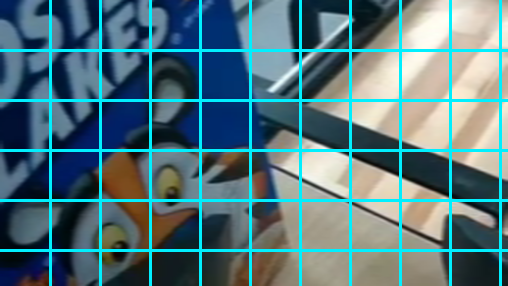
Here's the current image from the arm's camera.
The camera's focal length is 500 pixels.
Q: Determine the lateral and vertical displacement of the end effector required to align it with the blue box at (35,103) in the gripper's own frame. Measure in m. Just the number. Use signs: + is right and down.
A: [-0.044, -0.039]
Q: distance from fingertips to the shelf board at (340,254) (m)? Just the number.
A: 0.038
